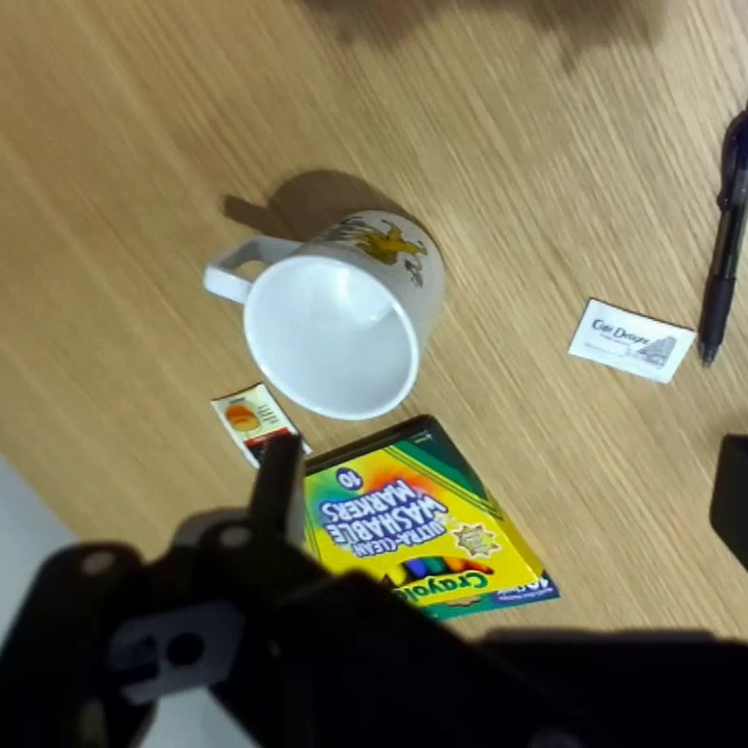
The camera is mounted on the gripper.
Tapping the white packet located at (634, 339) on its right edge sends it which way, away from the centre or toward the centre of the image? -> toward the centre
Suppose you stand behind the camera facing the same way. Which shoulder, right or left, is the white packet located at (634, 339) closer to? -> right
